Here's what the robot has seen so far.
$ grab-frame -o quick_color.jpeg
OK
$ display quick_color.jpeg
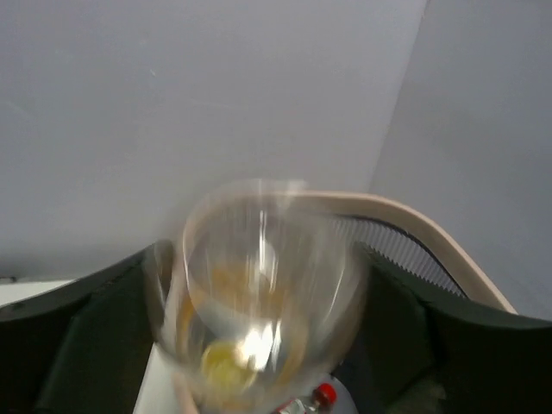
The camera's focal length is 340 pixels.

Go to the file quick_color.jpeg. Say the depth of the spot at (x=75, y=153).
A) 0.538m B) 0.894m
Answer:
A
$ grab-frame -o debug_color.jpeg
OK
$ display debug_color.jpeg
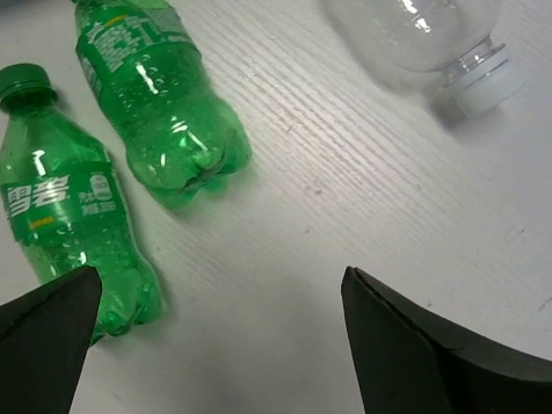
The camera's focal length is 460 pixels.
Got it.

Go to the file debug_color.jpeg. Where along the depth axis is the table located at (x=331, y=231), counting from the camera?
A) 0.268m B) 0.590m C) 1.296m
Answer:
A
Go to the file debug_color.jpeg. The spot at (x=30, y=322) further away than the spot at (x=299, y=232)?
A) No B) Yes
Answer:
A
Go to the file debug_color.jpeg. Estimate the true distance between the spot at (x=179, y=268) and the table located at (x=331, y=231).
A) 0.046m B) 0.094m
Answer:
B
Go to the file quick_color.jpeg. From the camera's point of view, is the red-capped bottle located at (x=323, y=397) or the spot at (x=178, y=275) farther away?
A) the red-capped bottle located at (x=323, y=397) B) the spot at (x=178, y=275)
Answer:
A
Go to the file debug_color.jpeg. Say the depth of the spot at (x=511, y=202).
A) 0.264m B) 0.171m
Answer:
A
